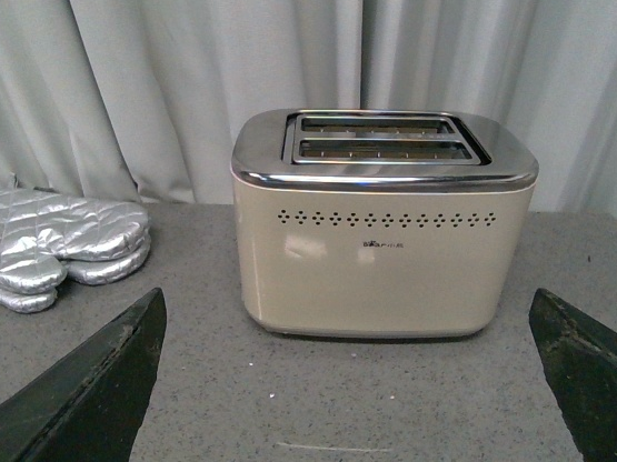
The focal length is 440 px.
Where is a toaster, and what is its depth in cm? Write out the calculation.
Pixel: (380, 218)
Edges: (236, 223), (521, 223)
Apparent span = 521 - 236 = 285 px
Physical span ~ 23.5 cm
Depth = focal length * physical span / apparent span = 440 * 23.5 / 285 = 36.3 cm
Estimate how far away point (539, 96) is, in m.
0.579
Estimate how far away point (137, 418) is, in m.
0.086
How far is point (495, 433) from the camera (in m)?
0.350
